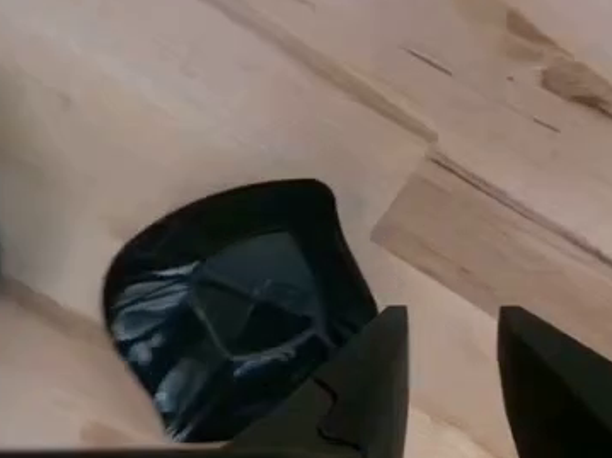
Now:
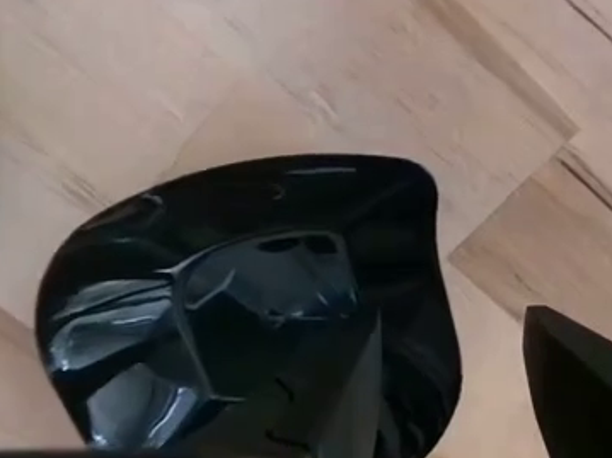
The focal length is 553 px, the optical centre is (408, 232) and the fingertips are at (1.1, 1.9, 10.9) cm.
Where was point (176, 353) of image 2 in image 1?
[194, 325]
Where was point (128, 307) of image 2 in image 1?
[158, 298]
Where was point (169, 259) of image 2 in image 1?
[181, 264]
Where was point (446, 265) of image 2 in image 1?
[368, 244]
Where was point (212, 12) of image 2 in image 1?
[179, 98]
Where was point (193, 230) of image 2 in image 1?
[190, 243]
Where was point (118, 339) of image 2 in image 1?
[153, 320]
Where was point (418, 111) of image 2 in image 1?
[326, 141]
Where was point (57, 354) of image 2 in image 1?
[117, 331]
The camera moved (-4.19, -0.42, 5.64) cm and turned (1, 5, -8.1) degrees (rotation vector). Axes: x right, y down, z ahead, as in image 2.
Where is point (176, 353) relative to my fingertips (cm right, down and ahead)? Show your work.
In image 1: (194, 325)
Lens distortion: small
Without the rotation = (194, 325) rotated by (-1, -5, 8.1) degrees = (124, 303)
Shift in x = 124 - 176 = -52 px
Pixels from centre = 124 - 408 = -284 px
Depth = (focal length * move right - pixels from centre * move ahead) / shift = (553 * (-4.19) - (-284) * 5.64) / (-52) = (-2317.07 - (-1601.76)) / (-52) = -715.31 / (-52) = 13.8 cm
Right of the camera = (x - centre x) * depth / focal length = (176 - 408) * 13.8 / 553 = -5.8 cm
Down from the camera = (y - centre y) * depth / focal length = (353 - 232) * 13.8 / 553 = 3.0 cm
From the fingertips = (right, down, depth) - fingertips = (-5.8, 3.0, 13.8) - (1.1, 1.9, 10.9) = (-6.9, 1.1, 2.9) cm
Is that point where the fingertips would close? no
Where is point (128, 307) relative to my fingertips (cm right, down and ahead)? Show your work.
In image 1: (158, 298)
Lens distortion: small
Without the rotation = (158, 298) rotated by (-1, -5, 8.1) degrees = (89, 270)
Shift in x = 89 - 128 = -39 px
Pixels from centre = 89 - 408 = -319 px
Depth = (focal length * move right - pixels from centre * move ahead) / shift = (553 * (-4.19) - (-319) * 5.64) / (-39) = (-2317.07 - (-1799.16)) / (-39) = -517.91 / (-39) = 13.3 cm
Right of the camera = (x - centre x) * depth / focal length = (128 - 408) * 13.3 / 553 = -6.7 cm
Down from the camera = (y - centre y) * depth / focal length = (307 - 232) * 13.3 / 553 = 1.8 cm
From the fingertips = (right, down, depth) - fingertips = (-6.7, 1.8, 13.3) - (1.1, 1.9, 10.9) = (-7.8, -0.1, 2.4) cm
Is that point where the fingertips would close? no
